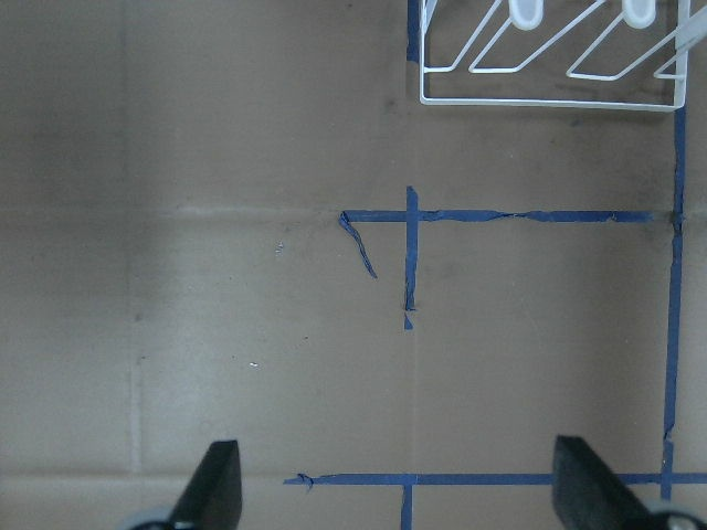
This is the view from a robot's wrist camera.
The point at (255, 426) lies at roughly 46.6 centimeters from the camera.
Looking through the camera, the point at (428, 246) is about 45.8 centimeters away.
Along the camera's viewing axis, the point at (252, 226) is 45.6 centimeters out.
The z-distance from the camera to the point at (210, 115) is 45.1 centimeters.
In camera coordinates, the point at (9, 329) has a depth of 45.8 centimeters.
